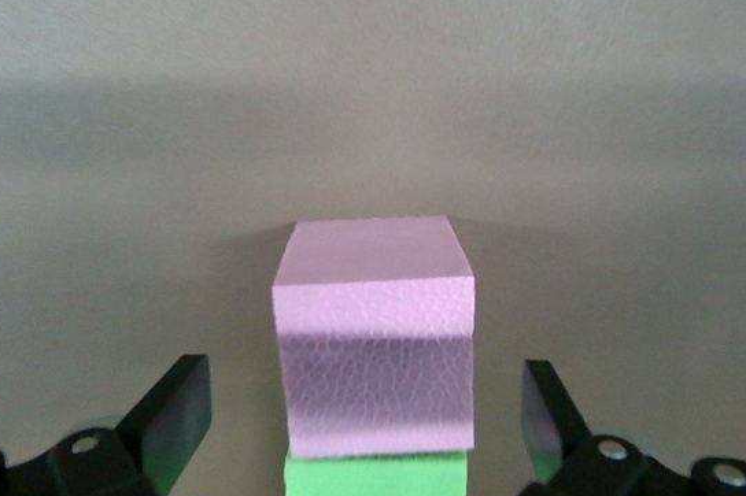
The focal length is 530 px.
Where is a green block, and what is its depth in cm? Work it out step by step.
Location: (376, 484)
Edges: (284, 480), (466, 480)
Span in pixels = 466 − 284 = 182 px
True span ≈ 5.5 cm
Distance from the camera = focal length × true span ÷ span in pixels = 530 × 5.5 ÷ 182 = 16.0 cm
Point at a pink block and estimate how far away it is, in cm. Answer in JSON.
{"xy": [376, 335], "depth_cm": 14.5}
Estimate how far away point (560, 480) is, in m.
0.09
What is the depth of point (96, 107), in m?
0.19
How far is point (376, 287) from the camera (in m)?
0.14
